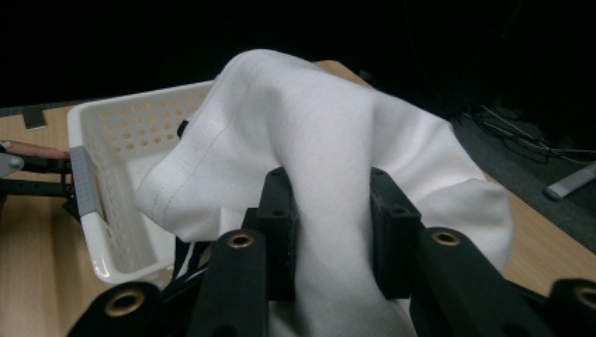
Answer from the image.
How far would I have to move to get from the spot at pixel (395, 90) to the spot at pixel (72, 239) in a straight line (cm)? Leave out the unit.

168

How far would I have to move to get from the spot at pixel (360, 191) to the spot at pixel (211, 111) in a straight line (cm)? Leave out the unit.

8

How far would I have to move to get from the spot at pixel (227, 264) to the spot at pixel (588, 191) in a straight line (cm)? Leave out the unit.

201

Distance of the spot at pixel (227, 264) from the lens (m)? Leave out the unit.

0.06

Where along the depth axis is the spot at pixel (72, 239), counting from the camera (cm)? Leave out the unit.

29

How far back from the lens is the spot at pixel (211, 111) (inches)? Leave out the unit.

5

